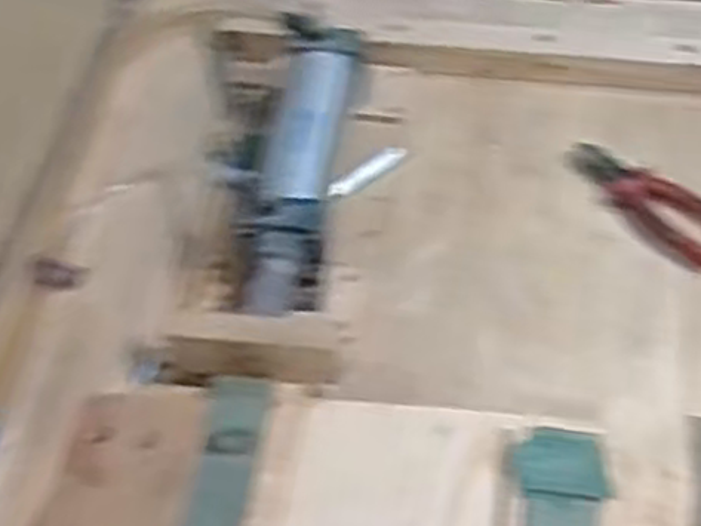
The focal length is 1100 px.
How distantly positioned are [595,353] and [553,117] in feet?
0.755

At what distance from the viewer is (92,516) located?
2.188 feet

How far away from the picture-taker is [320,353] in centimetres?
75.2

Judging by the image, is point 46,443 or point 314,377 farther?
point 314,377

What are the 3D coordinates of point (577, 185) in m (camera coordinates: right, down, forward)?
(0.187, -0.063, 0.882)

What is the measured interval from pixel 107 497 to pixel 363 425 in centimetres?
17.2

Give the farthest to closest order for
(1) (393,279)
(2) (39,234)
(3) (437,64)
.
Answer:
1. (3) (437,64)
2. (1) (393,279)
3. (2) (39,234)

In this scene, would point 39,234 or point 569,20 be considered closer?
point 39,234

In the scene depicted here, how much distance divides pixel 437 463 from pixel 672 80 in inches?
16.72

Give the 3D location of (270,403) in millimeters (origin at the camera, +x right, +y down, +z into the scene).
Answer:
(-52, 95, 757)

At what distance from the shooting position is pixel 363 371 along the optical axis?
79.8cm

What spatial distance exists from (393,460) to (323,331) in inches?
3.93

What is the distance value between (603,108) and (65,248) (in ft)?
1.478

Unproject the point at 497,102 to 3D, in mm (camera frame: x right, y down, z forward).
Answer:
(128, -139, 938)

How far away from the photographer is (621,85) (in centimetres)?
93.8

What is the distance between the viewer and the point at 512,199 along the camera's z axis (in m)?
0.885

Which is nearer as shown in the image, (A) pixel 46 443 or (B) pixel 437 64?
(A) pixel 46 443

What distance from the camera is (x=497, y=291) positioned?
83.5 cm

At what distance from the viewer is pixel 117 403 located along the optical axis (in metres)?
0.710

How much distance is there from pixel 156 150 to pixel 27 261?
0.159 metres

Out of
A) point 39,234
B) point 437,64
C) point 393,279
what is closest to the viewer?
point 39,234

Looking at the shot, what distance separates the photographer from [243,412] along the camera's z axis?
749 mm

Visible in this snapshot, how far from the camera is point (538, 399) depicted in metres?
0.780
